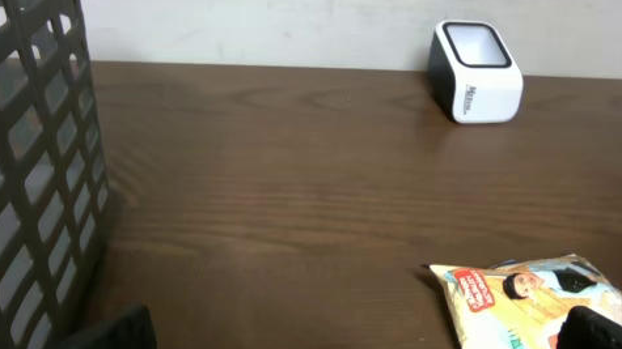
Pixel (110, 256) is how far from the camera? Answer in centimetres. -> 31.8 cm
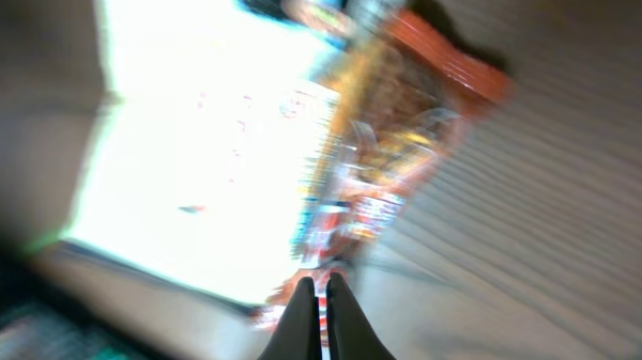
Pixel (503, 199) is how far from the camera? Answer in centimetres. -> 15.6 cm
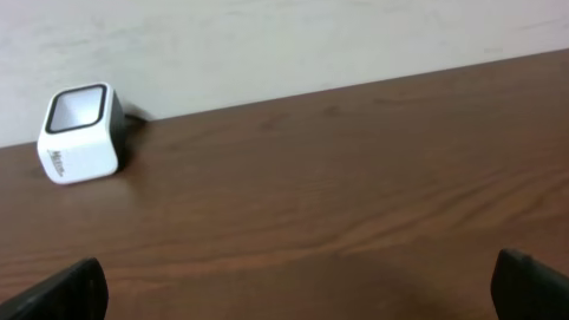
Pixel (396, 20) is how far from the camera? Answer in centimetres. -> 55.4 cm
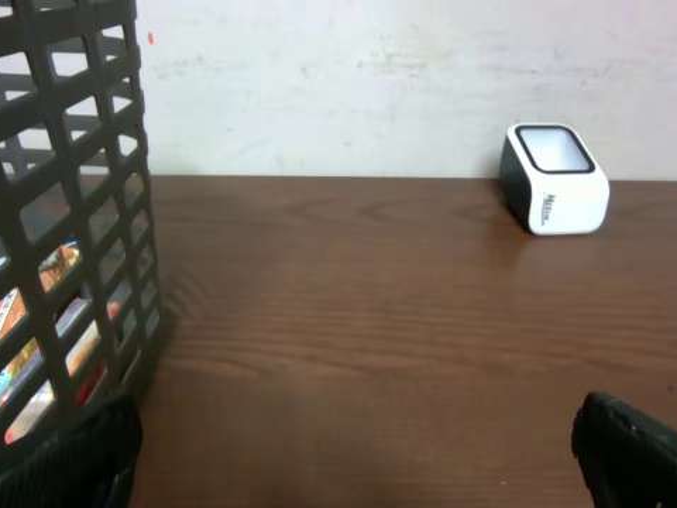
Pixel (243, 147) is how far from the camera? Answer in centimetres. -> 60.0 cm
